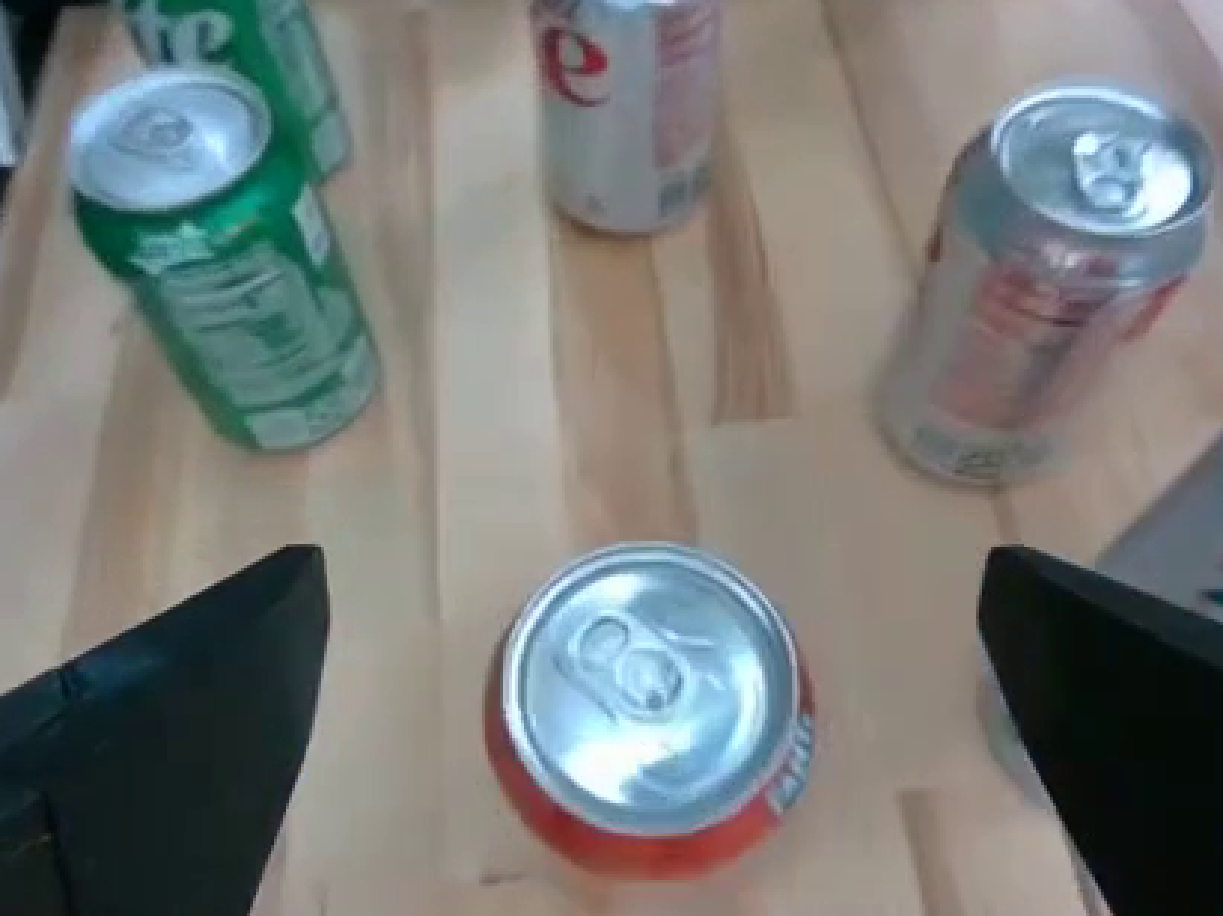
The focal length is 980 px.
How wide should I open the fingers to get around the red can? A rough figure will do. Approx. 0.06 m.
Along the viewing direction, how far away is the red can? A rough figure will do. Approx. 0.18 m.
